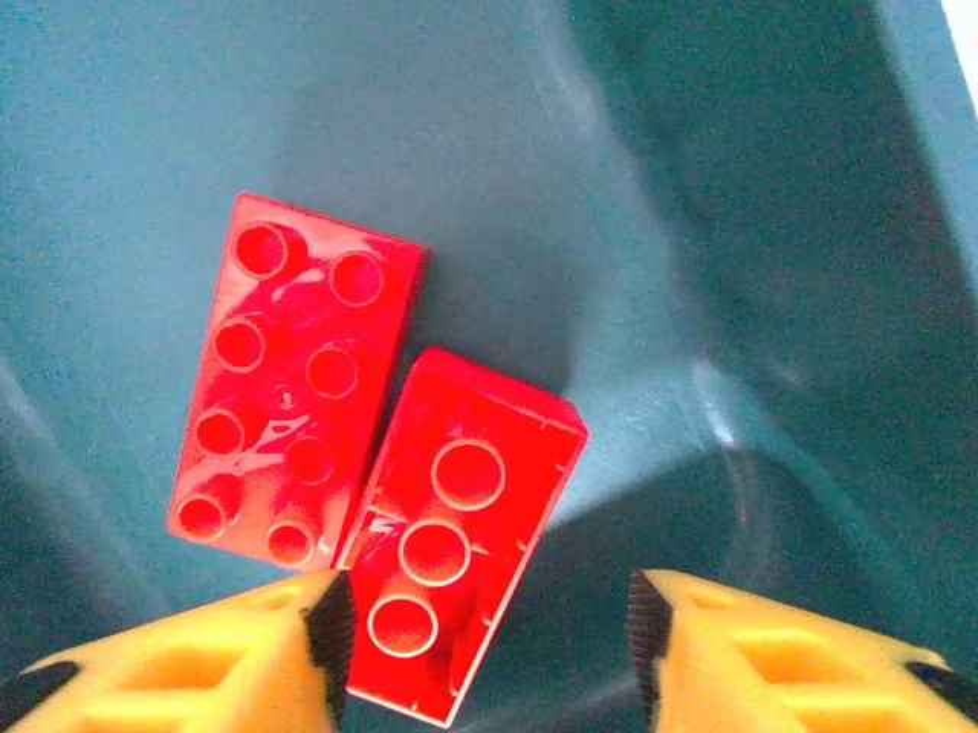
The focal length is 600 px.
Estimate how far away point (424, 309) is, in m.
0.120
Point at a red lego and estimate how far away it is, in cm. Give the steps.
Position in the image: (317, 290)
Edge pixels: (240, 552), (333, 222)
Size in the image = sqrt((333 - 240)^2 + (552 - 222)^2) = 343 px
Actual size ≈ 6.2 cm
Distance = focal length * actual size / size in the image = 600 * 6.2 / 343 = 10.8 cm
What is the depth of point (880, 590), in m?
0.093
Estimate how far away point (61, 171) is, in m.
0.116
